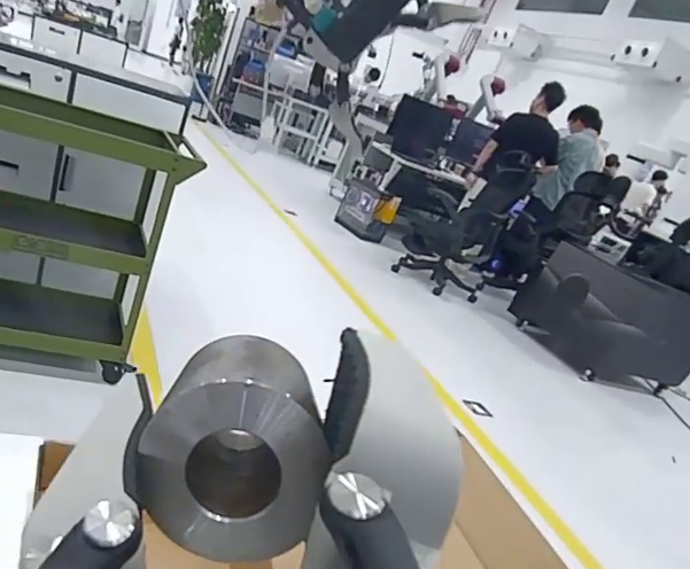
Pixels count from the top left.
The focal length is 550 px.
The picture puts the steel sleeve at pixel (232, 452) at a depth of 0.1 m.
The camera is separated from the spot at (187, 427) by 0.1 m.
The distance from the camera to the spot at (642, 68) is 6.0 m.
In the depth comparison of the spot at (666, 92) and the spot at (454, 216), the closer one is the spot at (454, 216).
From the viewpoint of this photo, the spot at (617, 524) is 2.1 m away.
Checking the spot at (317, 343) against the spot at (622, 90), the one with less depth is the spot at (317, 343).
